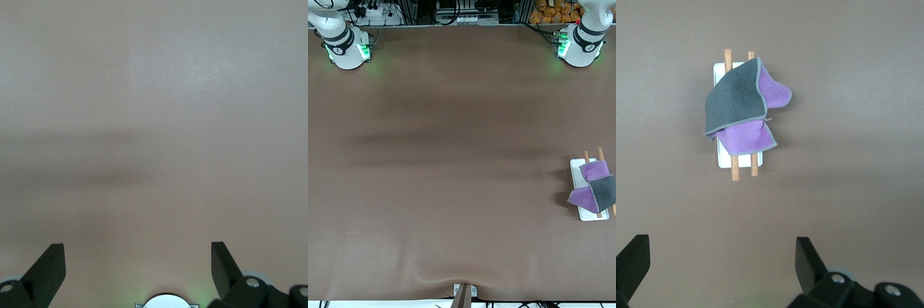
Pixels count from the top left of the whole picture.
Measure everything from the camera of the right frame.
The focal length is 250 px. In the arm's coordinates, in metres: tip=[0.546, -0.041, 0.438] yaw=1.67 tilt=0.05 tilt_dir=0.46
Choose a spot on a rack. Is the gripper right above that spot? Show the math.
Rack: at (721, 158)
Where the gripper would land: (731, 167)
Error right in the image ≈ -0.025 m
Error up in the image ≈ 0.003 m
Image right, in the arm's axes = (cos(yaw), sin(yaw)) = (cos(1.67), sin(1.67)) = (-0.099, 0.995)
Image up, in the arm's axes = (-sin(yaw), cos(yaw)) = (-0.995, -0.099)
Move = error right · image right + error up · image up = -0.025 · (-0.099, 0.995) + 0.003 · (-0.995, -0.099) = (-0.001, -0.025) m
New position = tip + move = (0.546, -0.041) + (-0.001, -0.025) = (0.545, -0.066) m
Distance to move = √((-0.001)² + (-0.025)²) = 0.025 m
Lined up (within 0.02 m)? 0.025 ≥ 0.02, so no
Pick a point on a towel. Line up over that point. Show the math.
Towel: at (741, 106)
Where the gripper would land: (731, 167)
Error right in the image ≈ 0.020 m
Error up in the image ≈ 0.115 m
Image right, in the arm's axes = (cos(yaw), sin(yaw)) = (cos(1.67), sin(1.67)) = (-0.099, 0.995)
Image up, in the arm's axes = (-sin(yaw), cos(yaw)) = (-0.995, -0.099)
Move = error right · image right + error up · image up = 0.020 · (-0.099, 0.995) + 0.115 · (-0.995, -0.099) = (-0.116, 0.009) m
New position = tip + move = (0.546, -0.041) + (-0.116, 0.009) = (0.430, -0.032) m
Distance to move = √((-0.116)² + 0.009²) = 0.116 m
Lined up before the move (within 0.02 m)? 0.116 ≥ 0.02, so no
